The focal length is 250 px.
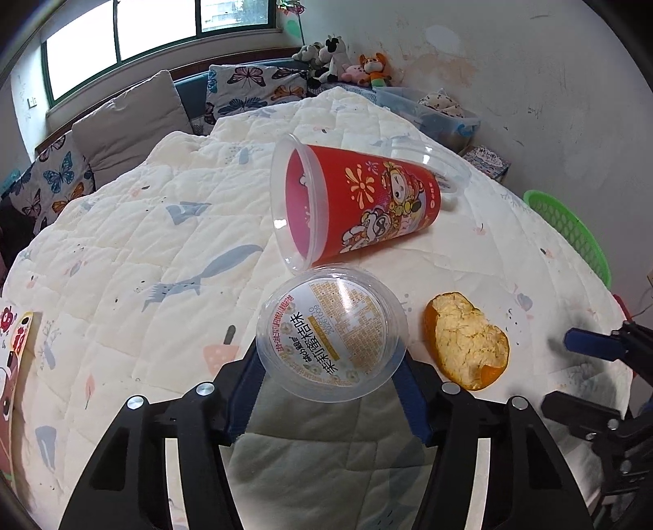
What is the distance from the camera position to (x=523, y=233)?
0.22 meters

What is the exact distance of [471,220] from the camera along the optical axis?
22.5cm

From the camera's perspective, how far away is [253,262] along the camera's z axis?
0.589 feet

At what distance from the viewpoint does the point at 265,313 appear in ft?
0.37

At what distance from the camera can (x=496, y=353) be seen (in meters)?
0.12

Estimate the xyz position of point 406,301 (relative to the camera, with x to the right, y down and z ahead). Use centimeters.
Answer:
(5.5, 1.6, 16.5)

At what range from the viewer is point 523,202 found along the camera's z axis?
26.5cm

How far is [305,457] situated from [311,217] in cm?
12.6

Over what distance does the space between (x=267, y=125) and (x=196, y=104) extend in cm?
112.7

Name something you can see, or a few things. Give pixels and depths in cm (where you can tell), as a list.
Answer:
- clear tub (332, 333)
- white quilt (123, 265): 17.4 cm

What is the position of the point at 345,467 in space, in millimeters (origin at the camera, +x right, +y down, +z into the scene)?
(10, 99, 103)

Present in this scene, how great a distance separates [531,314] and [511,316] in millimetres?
28

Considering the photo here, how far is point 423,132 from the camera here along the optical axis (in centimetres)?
82.4

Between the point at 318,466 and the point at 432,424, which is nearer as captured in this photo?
the point at 432,424

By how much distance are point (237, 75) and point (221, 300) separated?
1.40 m

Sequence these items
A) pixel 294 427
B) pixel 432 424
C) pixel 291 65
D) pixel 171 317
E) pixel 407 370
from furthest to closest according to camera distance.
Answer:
pixel 291 65, pixel 171 317, pixel 294 427, pixel 407 370, pixel 432 424

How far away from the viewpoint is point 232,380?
0.08 meters

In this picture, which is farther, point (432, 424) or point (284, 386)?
point (284, 386)
